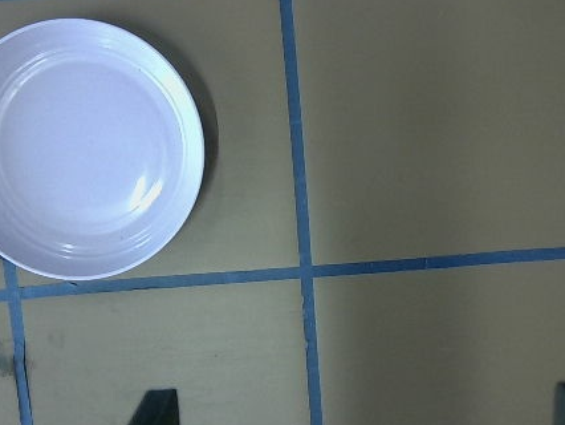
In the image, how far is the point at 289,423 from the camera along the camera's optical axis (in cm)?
52.5

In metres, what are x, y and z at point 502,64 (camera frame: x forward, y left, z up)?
(0.473, -0.175, 0.118)

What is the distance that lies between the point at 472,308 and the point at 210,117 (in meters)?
0.265

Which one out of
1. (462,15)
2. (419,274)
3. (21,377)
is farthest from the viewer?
(21,377)

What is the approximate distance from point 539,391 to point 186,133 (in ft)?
1.178

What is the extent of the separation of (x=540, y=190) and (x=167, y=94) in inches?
12.12

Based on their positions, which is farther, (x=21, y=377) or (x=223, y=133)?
(x=21, y=377)

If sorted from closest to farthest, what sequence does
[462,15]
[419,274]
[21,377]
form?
[462,15], [419,274], [21,377]

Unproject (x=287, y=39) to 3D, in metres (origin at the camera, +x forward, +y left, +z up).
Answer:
(0.481, -0.004, 0.138)

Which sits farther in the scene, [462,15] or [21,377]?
[21,377]

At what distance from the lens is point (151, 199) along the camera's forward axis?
1.644 ft

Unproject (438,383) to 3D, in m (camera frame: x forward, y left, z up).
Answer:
(0.513, -0.130, -0.142)

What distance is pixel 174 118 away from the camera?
19.20 inches

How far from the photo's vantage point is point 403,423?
0.520 meters

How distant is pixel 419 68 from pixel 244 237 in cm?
19.6

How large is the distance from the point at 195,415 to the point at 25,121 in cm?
27.7

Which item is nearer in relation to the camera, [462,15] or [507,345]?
[462,15]

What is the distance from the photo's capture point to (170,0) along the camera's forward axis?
1.581 feet

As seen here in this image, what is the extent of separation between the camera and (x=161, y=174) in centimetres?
49.8

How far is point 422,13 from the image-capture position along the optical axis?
18.56 inches

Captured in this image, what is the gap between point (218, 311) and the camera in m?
0.516

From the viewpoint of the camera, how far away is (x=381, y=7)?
47.3 cm

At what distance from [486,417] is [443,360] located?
6.1cm
